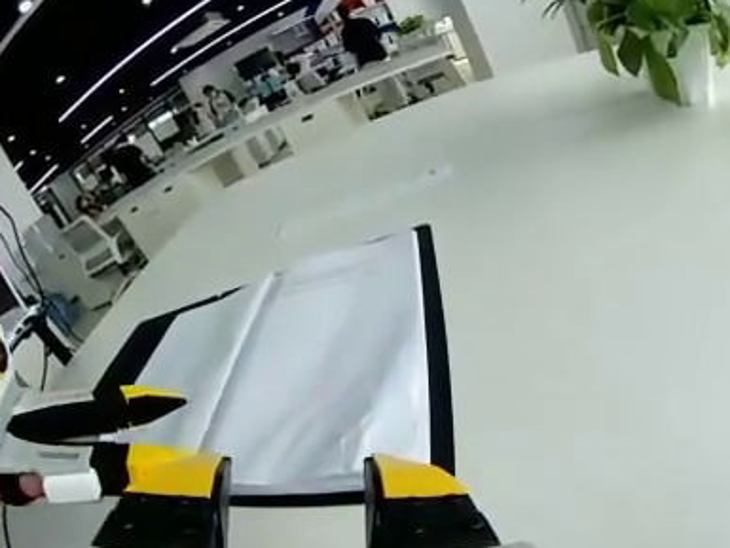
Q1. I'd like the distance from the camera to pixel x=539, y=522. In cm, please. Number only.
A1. 16

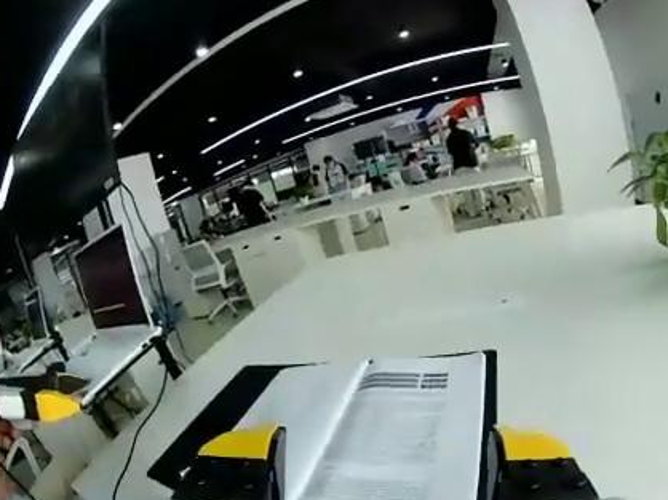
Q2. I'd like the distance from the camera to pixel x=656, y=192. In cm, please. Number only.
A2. 43

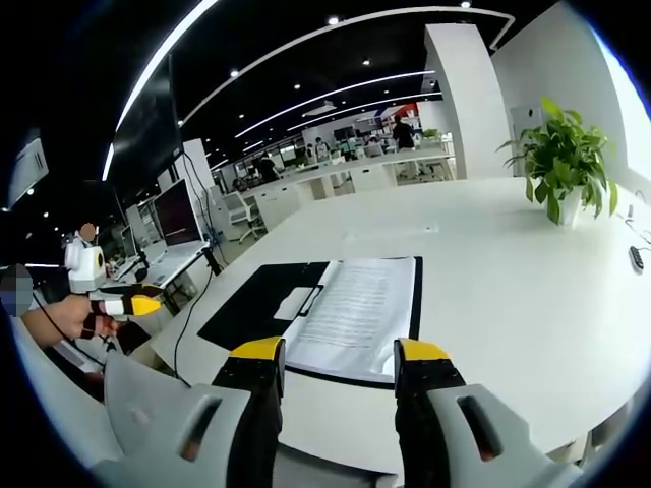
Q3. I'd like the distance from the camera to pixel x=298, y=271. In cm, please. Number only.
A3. 58

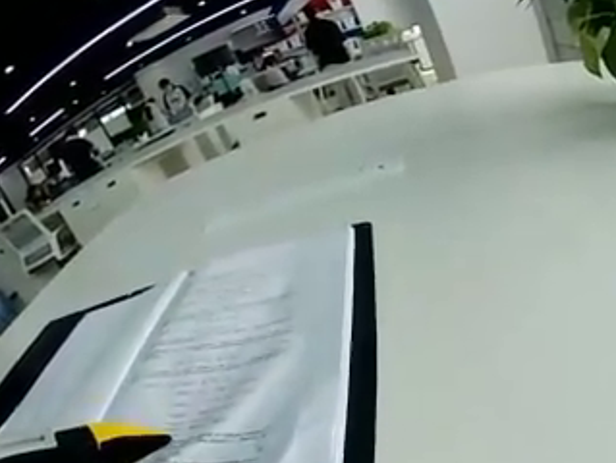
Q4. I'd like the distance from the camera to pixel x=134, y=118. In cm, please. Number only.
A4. 540

